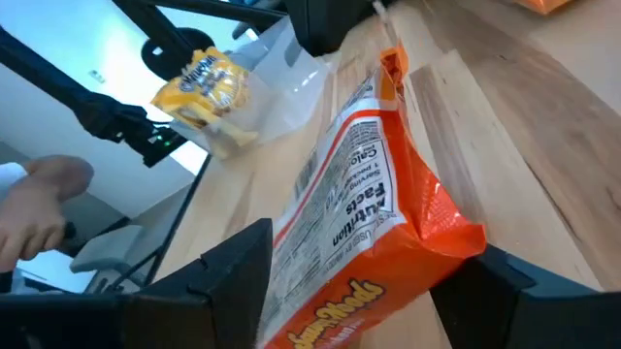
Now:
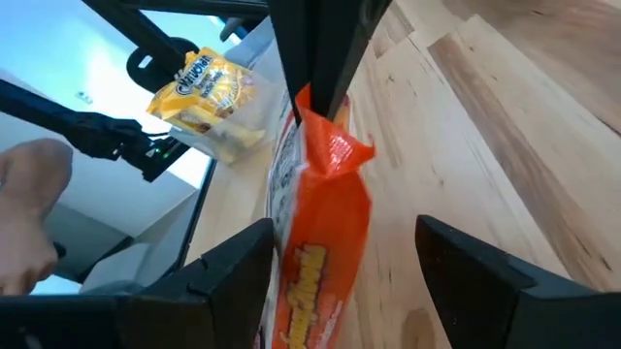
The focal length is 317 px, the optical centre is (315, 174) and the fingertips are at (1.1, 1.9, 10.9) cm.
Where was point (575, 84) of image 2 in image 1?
[516, 129]
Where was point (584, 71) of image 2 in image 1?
[525, 118]
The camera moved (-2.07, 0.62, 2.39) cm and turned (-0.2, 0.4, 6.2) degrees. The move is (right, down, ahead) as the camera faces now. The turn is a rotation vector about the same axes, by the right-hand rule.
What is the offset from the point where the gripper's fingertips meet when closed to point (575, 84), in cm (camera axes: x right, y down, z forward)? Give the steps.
Match in image 1: (516, 129)
Lens distortion: small
Corrected for the turn = (516, 129) rotated by (0.2, -0.4, -6.2) degrees = (507, 107)
Shift in x = 507 − 575 = -68 px
Pixels from centre = 507 − 315 = 192 px
Depth = (focal length × move right − pixels from centre × move ahead) ÷ shift = (317 × (-2.07) − 192 × 2.39) ÷ (-68) = (-656.19 − 458.88) ÷ (-68) = -1115.07 ÷ (-68) = 16.4 cm
Right of the camera ≈ 13.6 cm
Down from the camera ≈ -4.7 cm
Offset = (right, down, depth) − fingertips = (13.6, -4.7, 16.4) − (1.1, 1.9, 10.9) = (12.5, -6.6, 5.5) cm
Between the fingers? no
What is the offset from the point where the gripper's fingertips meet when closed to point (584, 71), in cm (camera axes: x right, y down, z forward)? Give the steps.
Match in image 1: (525, 118)
Lens distortion: small
Corrected for the turn = (525, 118) rotated by (0.2, -0.4, -6.2) degrees = (515, 95)
Shift in x = 515 − 584 = -69 px
Pixels from centre = 515 − 315 = 200 px
Depth = (focal length × move right − pixels from centre × move ahead) ÷ shift = (317 × (-2.07) − 200 × 2.39) ÷ (-69) = (-656.19 − 478) ÷ (-69) = -1134.19 ÷ (-69) = 16.4 cm
Right of the camera ≈ 14.1 cm
Down from the camera ≈ -5.4 cm
Offset = (right, down, depth) − fingertips = (14.1, -5.4, 16.4) − (1.1, 1.9, 10.9) = (13.0, -7.3, 5.5) cm
Between the fingers? no
